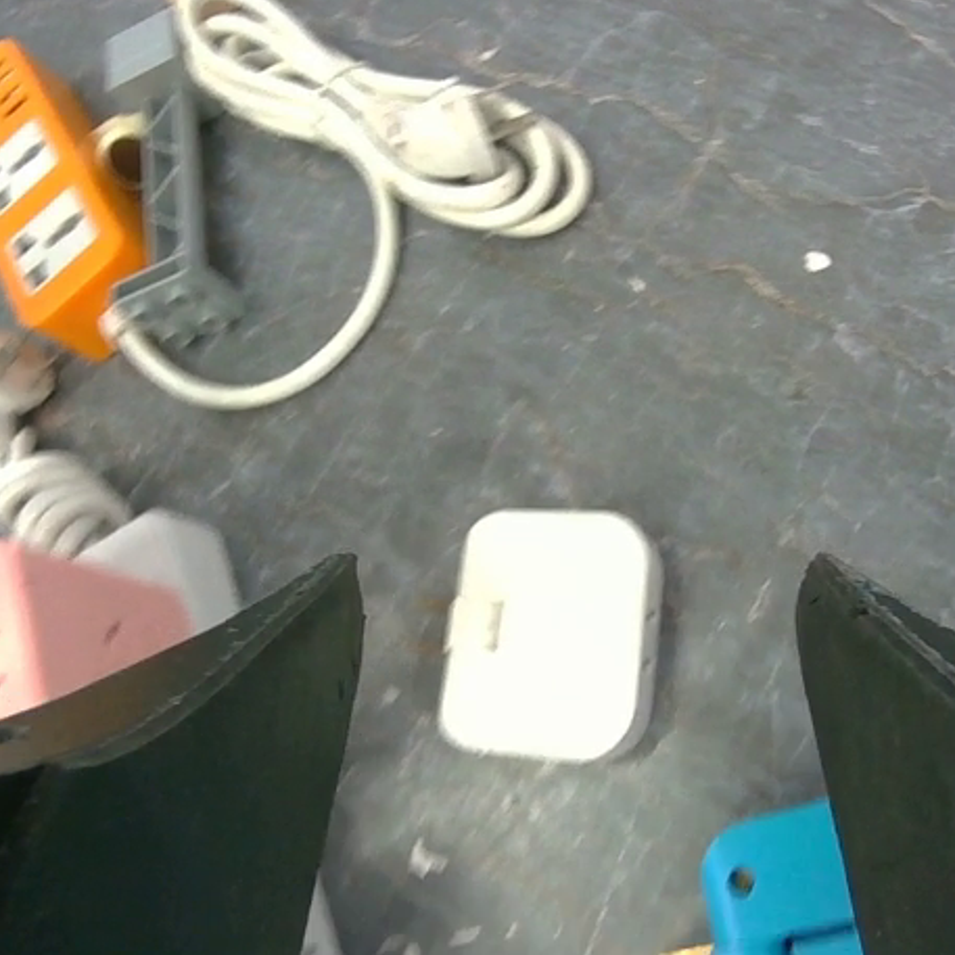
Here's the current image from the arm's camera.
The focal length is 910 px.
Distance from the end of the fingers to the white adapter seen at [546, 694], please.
It measures 9.3cm.

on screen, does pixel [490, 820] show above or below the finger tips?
In the picture, pixel [490, 820] is below the finger tips.

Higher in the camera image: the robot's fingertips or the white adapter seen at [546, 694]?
In the camera image, the robot's fingertips appear higher than the white adapter seen at [546, 694].

